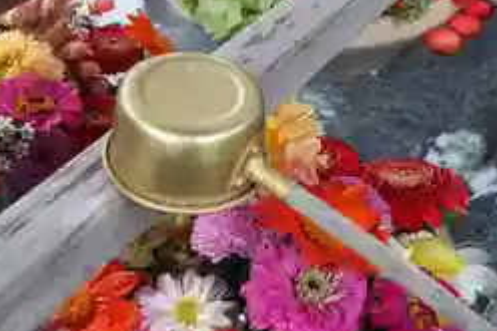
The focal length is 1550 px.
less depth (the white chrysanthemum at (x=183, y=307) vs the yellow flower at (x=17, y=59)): The white chrysanthemum
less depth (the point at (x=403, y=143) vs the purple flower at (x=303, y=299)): The purple flower at (x=303, y=299)
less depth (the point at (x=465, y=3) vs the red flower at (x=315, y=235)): The red flower at (x=315, y=235)
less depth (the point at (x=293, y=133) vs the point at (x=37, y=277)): The point at (x=37, y=277)
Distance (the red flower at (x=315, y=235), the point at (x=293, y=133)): 7.6cm
